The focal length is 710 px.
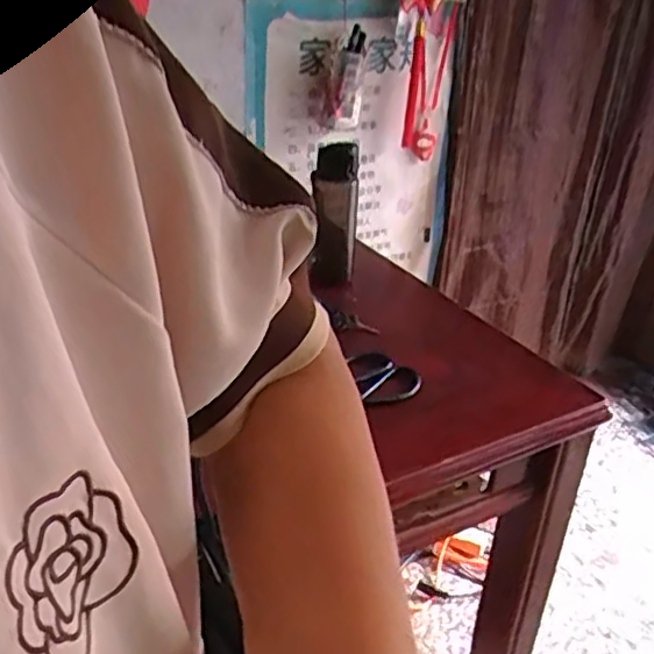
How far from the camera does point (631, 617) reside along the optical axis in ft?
4.784

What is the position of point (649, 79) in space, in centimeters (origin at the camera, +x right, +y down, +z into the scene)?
(63.5, -48.6, 139.0)

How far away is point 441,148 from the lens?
1.426 meters

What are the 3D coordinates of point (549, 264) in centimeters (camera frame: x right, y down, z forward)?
(52.9, -14.8, 168.1)

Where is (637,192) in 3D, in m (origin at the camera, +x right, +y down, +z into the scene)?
(0.676, -0.293, 1.542)

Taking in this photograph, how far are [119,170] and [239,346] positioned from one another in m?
0.075

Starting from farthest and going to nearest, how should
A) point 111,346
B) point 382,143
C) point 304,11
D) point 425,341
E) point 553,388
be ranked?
point 382,143 → point 304,11 → point 425,341 → point 553,388 → point 111,346

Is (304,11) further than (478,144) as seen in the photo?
No

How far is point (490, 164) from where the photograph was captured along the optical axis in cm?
150.3

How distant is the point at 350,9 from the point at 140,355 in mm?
1158

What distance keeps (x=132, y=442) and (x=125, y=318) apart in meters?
0.043

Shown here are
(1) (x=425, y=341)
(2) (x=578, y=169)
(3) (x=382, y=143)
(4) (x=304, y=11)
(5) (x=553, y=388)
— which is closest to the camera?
(5) (x=553, y=388)

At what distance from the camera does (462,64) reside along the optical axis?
1.366 meters

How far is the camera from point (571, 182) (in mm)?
1573

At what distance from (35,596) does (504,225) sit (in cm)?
159.2

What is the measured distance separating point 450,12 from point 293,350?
118.2cm

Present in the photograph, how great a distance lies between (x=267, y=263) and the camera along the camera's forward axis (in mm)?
271

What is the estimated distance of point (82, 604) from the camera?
19.8 cm

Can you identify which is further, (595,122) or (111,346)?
(595,122)

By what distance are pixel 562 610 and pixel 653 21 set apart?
1.176 metres

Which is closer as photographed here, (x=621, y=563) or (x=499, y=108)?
(x=499, y=108)

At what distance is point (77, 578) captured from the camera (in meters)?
0.197

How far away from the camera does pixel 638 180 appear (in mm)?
1517
